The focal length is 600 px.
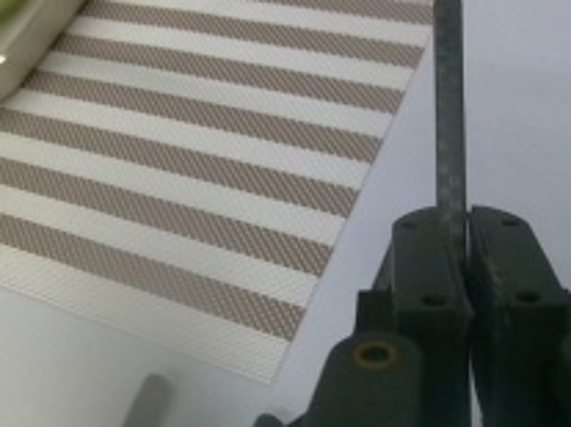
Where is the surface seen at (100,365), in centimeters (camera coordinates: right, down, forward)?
(-5.8, 4.9, 20.8)

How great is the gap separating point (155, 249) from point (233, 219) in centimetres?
2.9

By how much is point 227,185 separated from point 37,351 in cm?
8.4

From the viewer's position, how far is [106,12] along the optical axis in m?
0.301

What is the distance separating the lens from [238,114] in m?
0.243

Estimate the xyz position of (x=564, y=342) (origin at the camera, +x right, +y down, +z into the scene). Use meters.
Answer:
(0.034, 0.016, 0.068)

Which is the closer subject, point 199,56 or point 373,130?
point 373,130

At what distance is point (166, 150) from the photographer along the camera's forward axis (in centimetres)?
24.6

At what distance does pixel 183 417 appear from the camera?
0.621 ft

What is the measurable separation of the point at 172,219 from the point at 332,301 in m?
0.071

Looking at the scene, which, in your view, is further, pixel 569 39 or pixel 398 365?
pixel 569 39

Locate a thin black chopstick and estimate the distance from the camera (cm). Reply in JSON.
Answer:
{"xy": [451, 100], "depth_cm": 10.9}

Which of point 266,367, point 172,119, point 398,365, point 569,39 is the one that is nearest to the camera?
point 398,365

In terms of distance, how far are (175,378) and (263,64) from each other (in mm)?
128

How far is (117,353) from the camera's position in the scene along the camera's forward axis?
0.682ft

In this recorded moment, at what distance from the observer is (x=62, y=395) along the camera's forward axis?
0.680 feet

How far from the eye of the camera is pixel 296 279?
0.654 feet

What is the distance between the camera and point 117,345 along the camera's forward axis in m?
0.210
